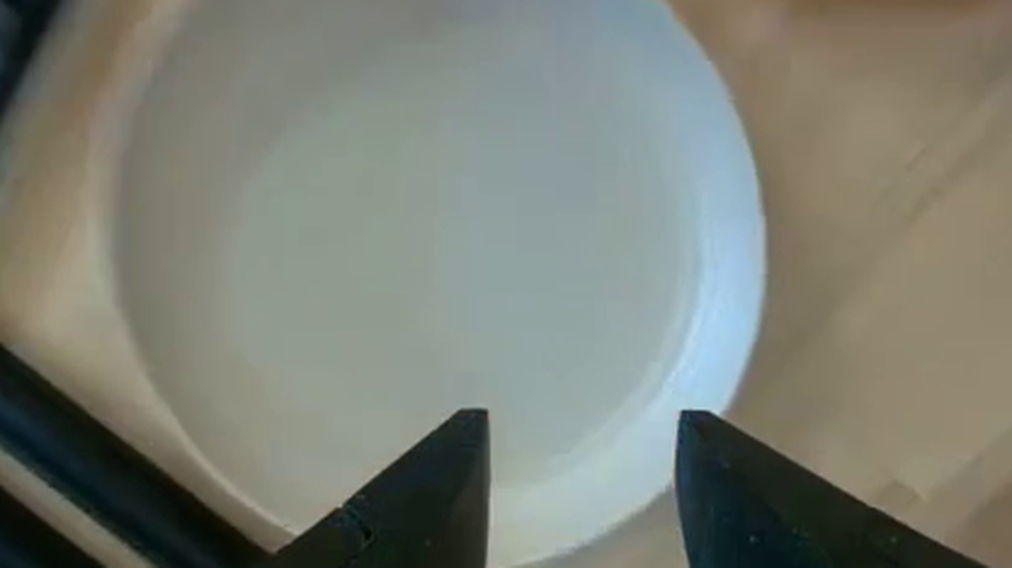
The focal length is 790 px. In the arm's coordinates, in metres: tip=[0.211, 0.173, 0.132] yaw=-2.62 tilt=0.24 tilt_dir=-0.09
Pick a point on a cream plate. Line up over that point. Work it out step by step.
Cream plate: at (418, 231)
Where the gripper would land: (647, 276)
Error right in the image ~ -0.074 m
Error up in the image ~ 0.014 m
Image right, in the arm's axes = (cos(yaw), sin(yaw)) = (cos(-2.62), sin(-2.62)) = (-0.867, -0.498)
Image up, in the arm's axes = (-sin(yaw), cos(yaw)) = (0.498, -0.867)
Move = error right * image right + error up * image up = -0.074 * (-0.867, -0.498) + 0.014 * (0.498, -0.867) = (0.071, 0.025) m
Target = tip + move = (0.211, 0.173) + (0.071, 0.025) = (0.282, 0.198) m
Length of the move = sqrt(0.071**2 + 0.025**2) = 0.075 m
Lined up to begin with (within 0.02 m)? 0.075 >= 0.02, so no
